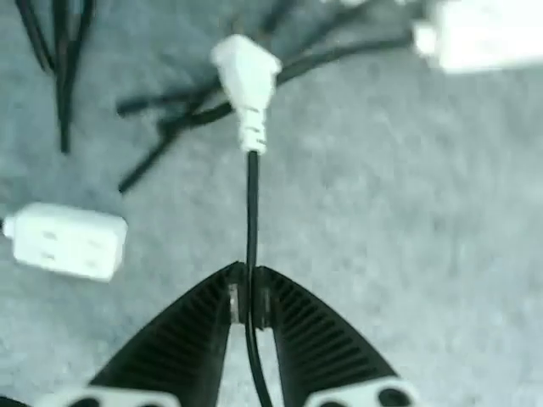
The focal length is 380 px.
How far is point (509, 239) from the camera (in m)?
0.209
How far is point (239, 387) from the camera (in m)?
0.256
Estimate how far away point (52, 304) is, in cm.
23.0
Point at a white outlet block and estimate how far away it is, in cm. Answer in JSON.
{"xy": [67, 240], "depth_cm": 19.2}
